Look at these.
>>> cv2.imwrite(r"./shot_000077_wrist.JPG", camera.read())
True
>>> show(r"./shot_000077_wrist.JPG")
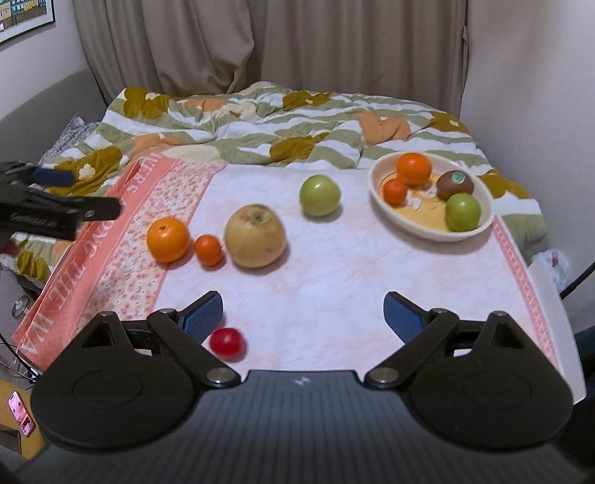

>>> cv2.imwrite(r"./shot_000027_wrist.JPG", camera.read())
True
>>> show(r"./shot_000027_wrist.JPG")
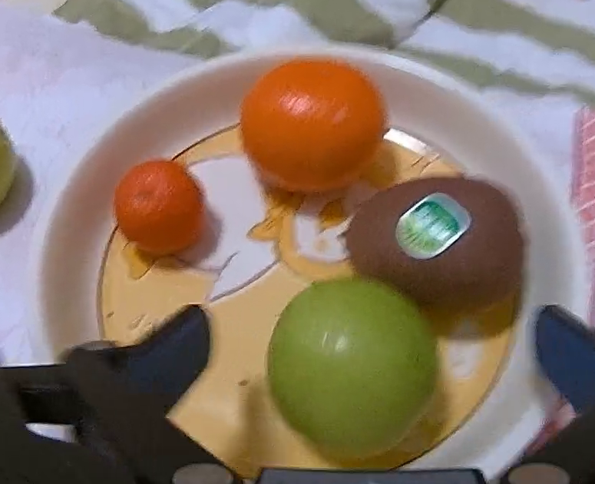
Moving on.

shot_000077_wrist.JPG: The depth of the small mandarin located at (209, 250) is 308 mm.
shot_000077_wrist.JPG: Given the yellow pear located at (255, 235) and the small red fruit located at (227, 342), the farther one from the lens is the yellow pear.
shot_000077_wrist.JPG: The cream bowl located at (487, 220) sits 320 mm from the camera.
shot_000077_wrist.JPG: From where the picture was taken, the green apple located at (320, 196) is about 353 mm away.
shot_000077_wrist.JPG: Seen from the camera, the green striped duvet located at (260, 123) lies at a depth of 1022 mm.
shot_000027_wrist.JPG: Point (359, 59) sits 242 mm from the camera.
